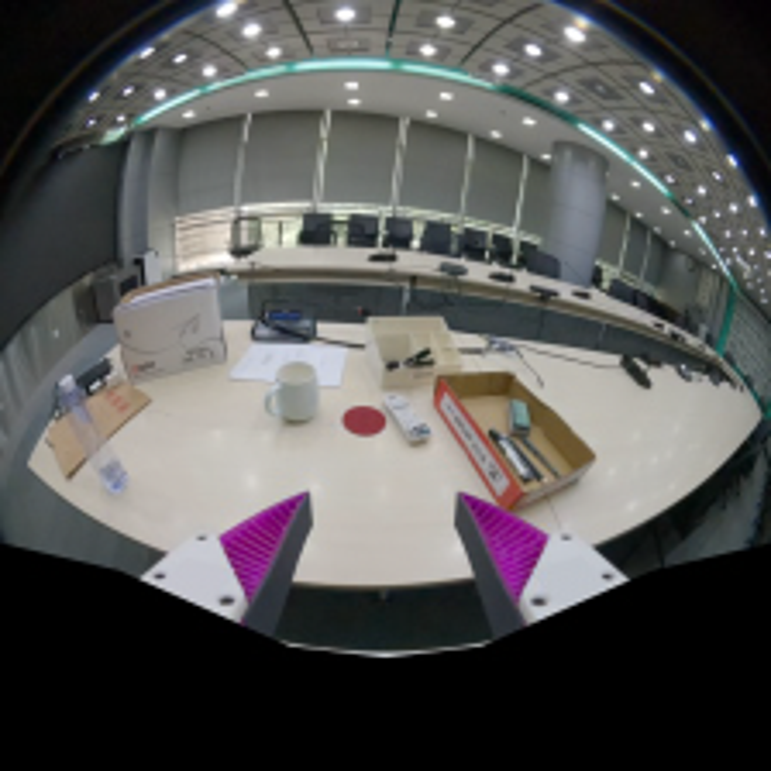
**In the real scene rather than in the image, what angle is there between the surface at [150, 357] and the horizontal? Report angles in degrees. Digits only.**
89

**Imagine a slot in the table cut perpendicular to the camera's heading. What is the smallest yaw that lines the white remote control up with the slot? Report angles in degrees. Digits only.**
69

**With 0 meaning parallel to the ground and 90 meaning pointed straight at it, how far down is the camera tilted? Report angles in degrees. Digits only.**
34

